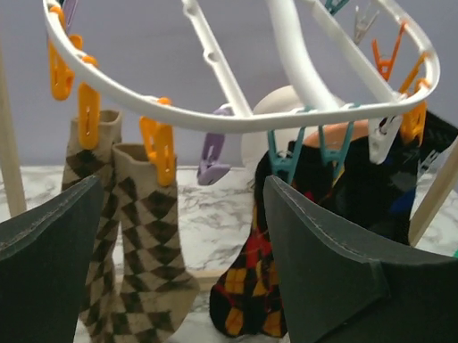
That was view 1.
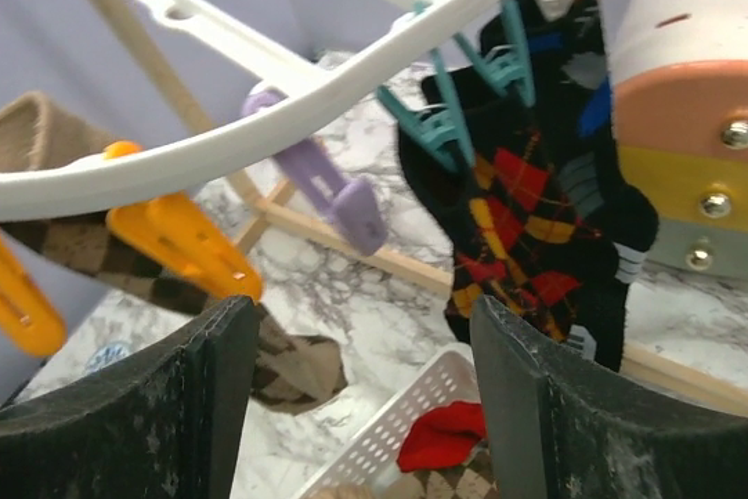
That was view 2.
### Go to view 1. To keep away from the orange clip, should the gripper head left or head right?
right

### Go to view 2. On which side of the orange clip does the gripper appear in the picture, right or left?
right

